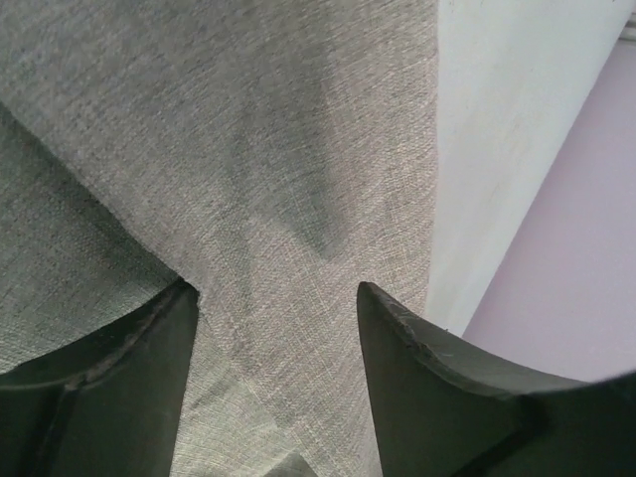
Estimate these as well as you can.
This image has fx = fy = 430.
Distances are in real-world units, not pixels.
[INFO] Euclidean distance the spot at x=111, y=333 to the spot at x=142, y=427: 0.8in.
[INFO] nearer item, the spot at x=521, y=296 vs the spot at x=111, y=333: The spot at x=111, y=333.
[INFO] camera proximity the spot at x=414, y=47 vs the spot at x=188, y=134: The spot at x=188, y=134.
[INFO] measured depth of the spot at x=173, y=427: 4.4in.
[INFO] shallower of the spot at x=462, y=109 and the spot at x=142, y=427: The spot at x=142, y=427.
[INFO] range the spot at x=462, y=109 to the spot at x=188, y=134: 8.7in.
